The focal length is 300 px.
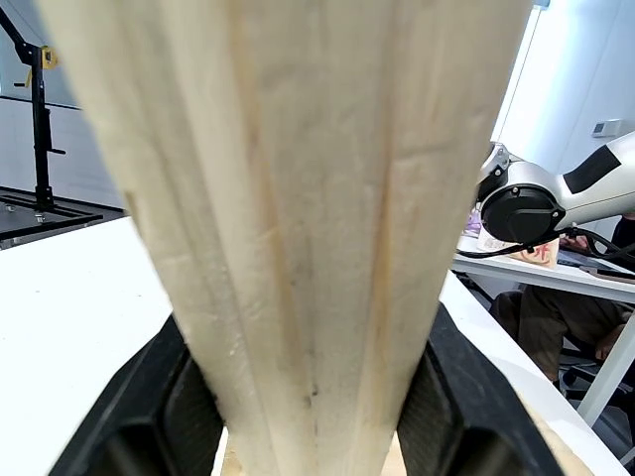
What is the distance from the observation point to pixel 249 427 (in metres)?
0.07

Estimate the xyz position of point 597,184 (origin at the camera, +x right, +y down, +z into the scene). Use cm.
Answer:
(25.1, -6.8, 26.9)

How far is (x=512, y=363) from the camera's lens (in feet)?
1.15

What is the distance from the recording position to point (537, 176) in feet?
0.92

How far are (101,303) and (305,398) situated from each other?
1.079 feet

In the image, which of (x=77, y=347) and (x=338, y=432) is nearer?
(x=338, y=432)

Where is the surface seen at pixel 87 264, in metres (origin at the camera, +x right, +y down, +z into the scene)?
(-0.283, 0.005, 0.373)

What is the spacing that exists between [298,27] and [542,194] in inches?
12.67

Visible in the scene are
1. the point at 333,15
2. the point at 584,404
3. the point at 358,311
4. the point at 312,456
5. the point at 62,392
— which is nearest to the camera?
the point at 333,15

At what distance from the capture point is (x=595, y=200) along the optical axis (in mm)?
270

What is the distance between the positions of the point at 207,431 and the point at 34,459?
184mm

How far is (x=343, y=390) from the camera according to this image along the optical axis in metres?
0.06

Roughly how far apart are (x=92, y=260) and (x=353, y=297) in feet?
1.46

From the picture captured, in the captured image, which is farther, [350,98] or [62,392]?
[62,392]

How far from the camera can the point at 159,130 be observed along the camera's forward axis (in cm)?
3.8

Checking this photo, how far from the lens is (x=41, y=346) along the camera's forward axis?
0.794 feet

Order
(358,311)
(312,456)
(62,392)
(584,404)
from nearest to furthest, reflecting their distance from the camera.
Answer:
(358,311) < (312,456) < (62,392) < (584,404)

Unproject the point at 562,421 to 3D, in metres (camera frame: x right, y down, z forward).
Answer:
(0.228, 0.151, 0.280)

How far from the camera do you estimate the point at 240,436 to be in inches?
2.85

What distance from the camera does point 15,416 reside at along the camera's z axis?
0.606ft

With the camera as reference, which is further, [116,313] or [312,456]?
[116,313]

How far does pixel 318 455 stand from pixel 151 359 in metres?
0.05

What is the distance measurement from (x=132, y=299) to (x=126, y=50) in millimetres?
347
